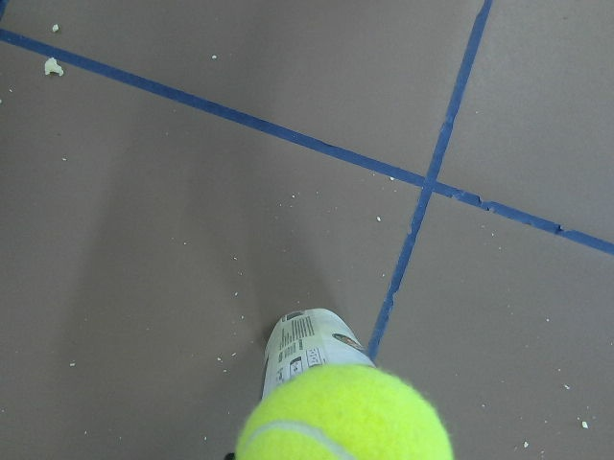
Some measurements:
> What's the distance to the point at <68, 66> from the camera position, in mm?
~383mm
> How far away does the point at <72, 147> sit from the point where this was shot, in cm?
~38.3cm
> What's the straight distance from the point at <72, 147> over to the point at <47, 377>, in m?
~0.200m
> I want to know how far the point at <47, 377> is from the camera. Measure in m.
~0.384m
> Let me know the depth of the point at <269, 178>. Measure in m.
~0.391m
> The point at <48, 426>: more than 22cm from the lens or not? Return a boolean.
True
